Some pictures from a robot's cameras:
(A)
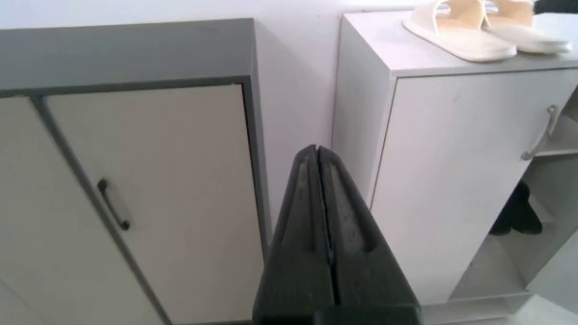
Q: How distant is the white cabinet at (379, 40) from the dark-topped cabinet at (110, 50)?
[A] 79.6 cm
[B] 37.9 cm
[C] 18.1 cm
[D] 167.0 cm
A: B
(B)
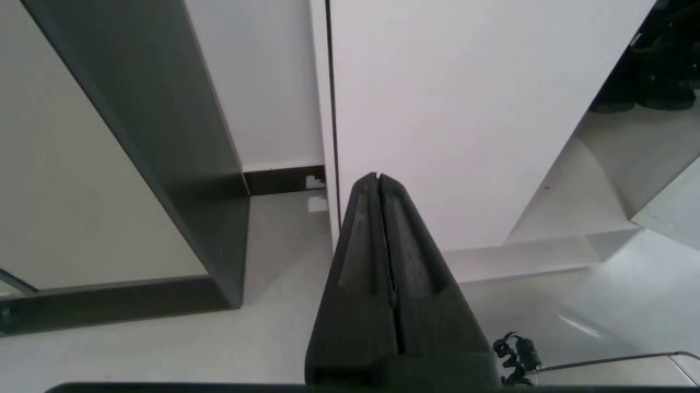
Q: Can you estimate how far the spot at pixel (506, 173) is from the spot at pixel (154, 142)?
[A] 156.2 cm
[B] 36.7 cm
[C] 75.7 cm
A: B
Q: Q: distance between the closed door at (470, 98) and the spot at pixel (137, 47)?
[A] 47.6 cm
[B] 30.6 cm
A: B
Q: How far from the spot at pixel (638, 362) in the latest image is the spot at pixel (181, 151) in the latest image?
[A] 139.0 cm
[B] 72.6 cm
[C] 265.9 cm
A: B
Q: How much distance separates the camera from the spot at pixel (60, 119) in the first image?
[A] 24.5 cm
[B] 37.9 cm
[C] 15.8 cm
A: B
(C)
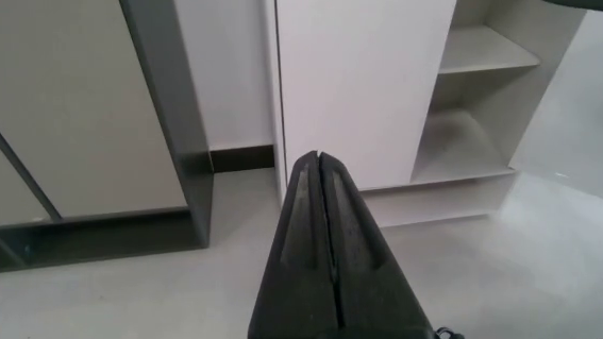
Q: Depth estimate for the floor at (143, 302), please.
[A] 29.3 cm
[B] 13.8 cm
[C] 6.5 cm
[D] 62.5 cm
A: D
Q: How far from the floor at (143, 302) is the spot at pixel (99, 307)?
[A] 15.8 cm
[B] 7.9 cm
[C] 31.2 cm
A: B
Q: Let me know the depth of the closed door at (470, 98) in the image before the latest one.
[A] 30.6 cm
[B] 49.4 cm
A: A
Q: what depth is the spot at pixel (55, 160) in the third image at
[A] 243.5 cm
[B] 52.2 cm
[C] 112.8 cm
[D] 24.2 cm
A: B
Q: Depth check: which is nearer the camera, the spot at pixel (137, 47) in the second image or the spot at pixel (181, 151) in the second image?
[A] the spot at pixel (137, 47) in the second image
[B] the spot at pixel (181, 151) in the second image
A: A
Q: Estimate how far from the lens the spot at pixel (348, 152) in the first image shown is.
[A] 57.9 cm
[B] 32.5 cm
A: A
